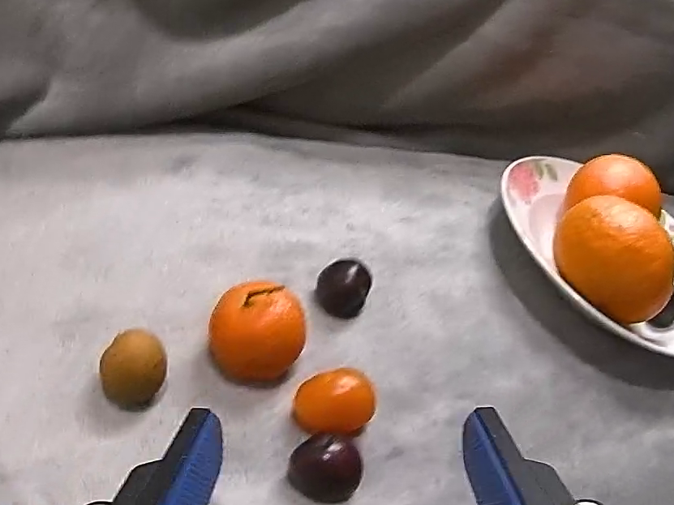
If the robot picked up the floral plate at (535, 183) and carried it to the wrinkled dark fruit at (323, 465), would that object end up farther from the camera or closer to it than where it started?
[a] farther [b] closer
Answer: b
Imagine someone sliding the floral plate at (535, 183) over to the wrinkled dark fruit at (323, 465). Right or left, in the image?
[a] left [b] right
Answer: a
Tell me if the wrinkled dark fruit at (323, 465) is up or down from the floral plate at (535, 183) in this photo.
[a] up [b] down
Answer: b
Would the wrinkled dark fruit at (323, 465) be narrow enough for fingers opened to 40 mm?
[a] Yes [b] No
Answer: a
